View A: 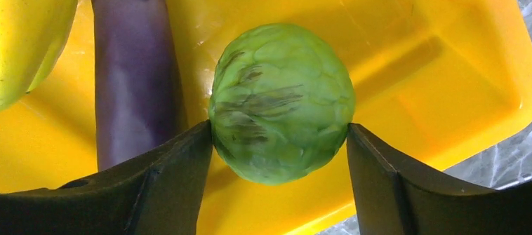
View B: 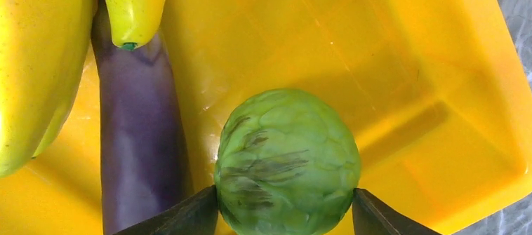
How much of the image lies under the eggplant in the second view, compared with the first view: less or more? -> less
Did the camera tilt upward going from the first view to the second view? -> yes
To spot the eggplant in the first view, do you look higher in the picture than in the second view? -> yes
